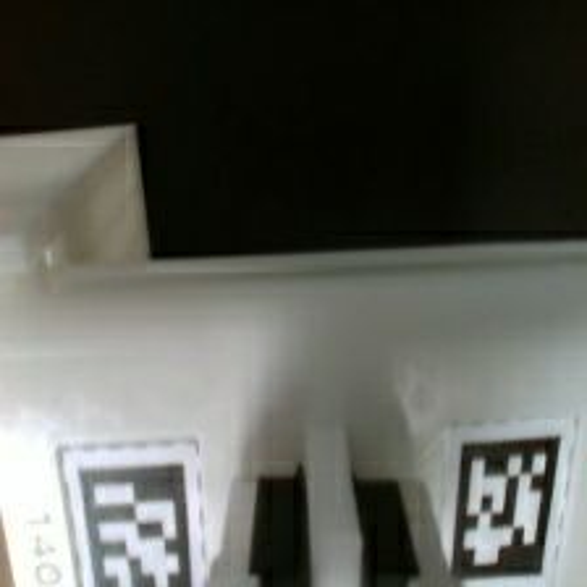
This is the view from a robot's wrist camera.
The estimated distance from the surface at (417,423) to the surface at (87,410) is 0.062 m.
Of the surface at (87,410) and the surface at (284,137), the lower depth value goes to the surface at (87,410).
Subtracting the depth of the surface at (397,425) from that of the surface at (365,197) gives 0.046 m.
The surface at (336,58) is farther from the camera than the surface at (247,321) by 0.042 m.
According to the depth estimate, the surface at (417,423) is 0.079 m from the camera.
